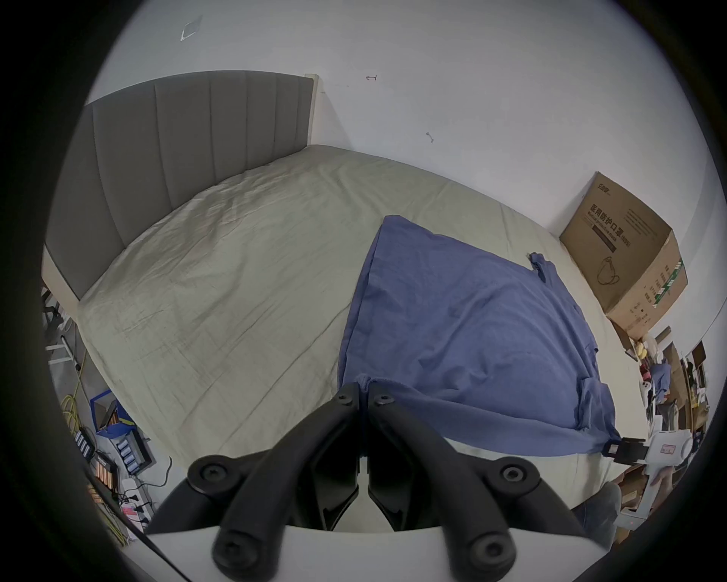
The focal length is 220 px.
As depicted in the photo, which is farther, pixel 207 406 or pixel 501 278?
pixel 501 278

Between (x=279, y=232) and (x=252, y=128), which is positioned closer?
(x=279, y=232)

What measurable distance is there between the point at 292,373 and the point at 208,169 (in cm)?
59.8

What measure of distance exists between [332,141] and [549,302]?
44.60 inches

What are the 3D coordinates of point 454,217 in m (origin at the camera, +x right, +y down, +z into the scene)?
(0.264, -0.219, 0.572)

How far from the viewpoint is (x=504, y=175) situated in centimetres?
80.7

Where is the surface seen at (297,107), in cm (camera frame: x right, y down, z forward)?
(-28.2, -77.9, 65.8)

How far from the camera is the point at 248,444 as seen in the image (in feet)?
0.501

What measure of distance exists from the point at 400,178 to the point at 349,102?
0.526 meters

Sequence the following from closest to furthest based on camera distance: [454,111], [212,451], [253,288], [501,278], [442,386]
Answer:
[212,451] < [442,386] < [253,288] < [501,278] < [454,111]

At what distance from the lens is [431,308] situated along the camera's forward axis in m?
0.316

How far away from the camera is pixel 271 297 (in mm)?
277

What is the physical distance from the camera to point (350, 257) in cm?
36.0

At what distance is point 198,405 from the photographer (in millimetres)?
160

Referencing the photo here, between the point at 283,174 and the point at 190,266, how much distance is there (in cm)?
43.7

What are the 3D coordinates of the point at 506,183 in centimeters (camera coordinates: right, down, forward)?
(71.3, -54.1, 83.1)

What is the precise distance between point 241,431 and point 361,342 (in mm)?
170

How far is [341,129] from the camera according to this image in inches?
34.05

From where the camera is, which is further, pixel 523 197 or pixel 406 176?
pixel 523 197

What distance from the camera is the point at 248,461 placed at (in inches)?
1.97

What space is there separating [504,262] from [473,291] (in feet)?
0.660

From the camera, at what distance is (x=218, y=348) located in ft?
0.690

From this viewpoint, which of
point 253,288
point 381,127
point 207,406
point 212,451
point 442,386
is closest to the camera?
point 212,451
